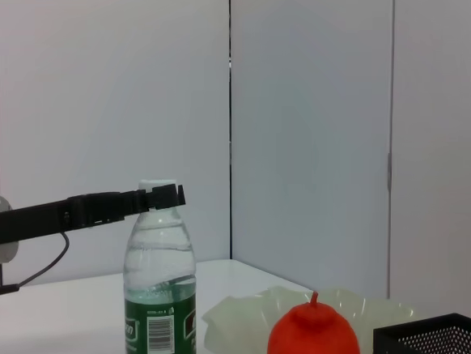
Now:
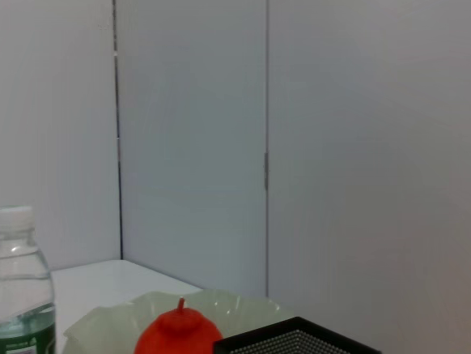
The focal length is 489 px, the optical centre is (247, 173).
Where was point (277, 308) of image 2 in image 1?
[411, 312]
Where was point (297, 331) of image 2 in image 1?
[454, 328]
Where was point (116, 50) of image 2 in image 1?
[230, 57]
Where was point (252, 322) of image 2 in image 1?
[380, 324]
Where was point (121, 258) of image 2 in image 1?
[231, 258]
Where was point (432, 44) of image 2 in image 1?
out of view
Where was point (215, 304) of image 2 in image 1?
[340, 305]
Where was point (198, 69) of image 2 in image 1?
[316, 70]
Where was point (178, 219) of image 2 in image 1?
[290, 221]
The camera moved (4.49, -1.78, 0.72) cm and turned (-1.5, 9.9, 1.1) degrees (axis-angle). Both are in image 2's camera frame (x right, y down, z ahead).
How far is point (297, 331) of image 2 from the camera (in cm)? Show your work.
Match in image 1: (454, 328)
Lens distortion: small
Without the rotation = (454, 328) rotated by (1.5, -9.9, -1.1) degrees = (362, 303)
Parallax in x = 362 - 297 = 65 px
Pixels from centre = 362 - 247 = 115 px
Depth = (focal length * move right - pixels from centre * move ahead) / parallax = (489 * 4.49 - 115 * 0.72) / 65 = (2195.61 - 82.8) / 65 = 2112.81 / 65 = 32.5 cm
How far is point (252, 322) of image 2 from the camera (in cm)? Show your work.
Match in image 1: (380, 324)
Lens distortion: small
Without the rotation = (380, 324) rotated by (1.5, -9.9, -1.1) degrees = (294, 304)
Parallax in x = 294 - 252 = 42 px
Pixels from centre = 294 - 247 = 47 px
Depth = (focal length * move right - pixels from centre * move ahead) / parallax = (489 * 4.49 - 47 * 0.72) / 42 = (2195.61 - 33.84) / 42 = 2161.77 / 42 = 51.5 cm
